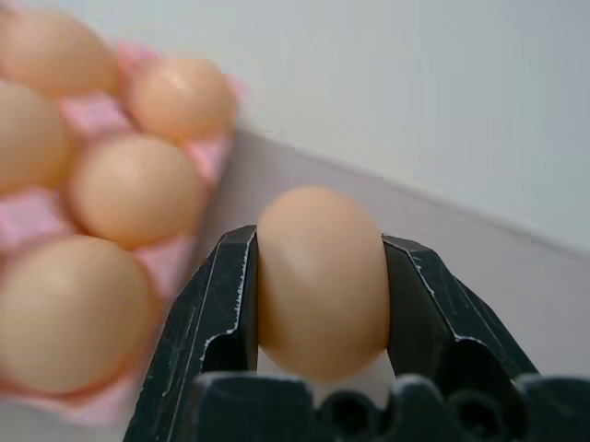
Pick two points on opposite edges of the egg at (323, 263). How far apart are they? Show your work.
Actual span ≈ 4.7 cm
Edge pixels: (323, 188), (323, 380)
Apparent span = 380 − 188 = 192 px
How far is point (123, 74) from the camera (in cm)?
14.6
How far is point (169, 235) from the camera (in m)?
0.11
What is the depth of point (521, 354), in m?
0.06
